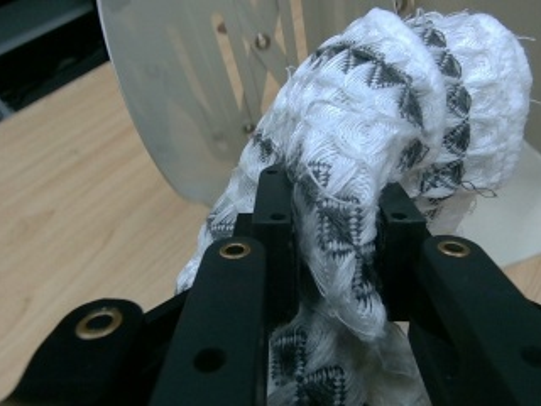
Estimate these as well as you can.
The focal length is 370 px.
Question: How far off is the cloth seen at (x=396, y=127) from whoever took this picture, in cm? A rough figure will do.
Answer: Estimated at 9 cm.

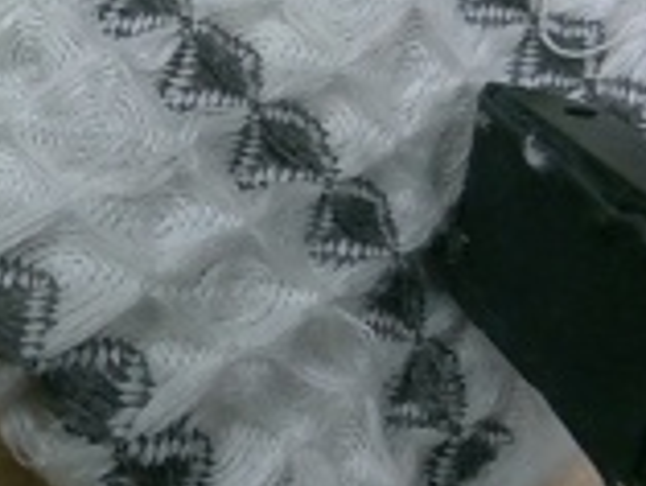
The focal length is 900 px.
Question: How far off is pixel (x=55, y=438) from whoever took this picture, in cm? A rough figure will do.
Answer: Estimated at 8 cm.

